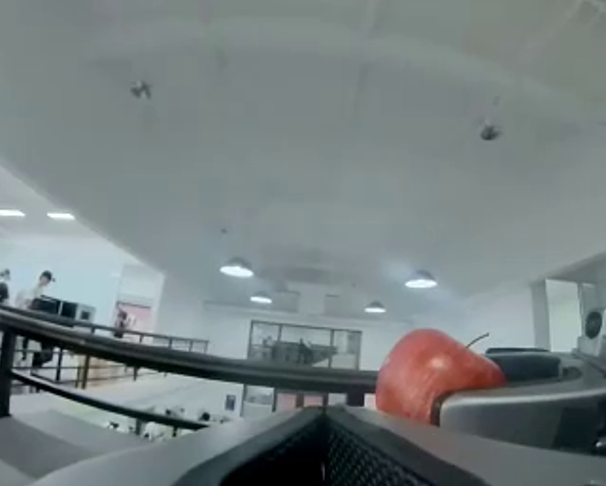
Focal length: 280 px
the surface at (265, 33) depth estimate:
227 centimeters
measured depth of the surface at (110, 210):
338 centimeters
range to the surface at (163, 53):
245 centimeters
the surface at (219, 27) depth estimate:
224 centimeters
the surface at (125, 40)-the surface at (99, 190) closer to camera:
The surface at (125, 40)
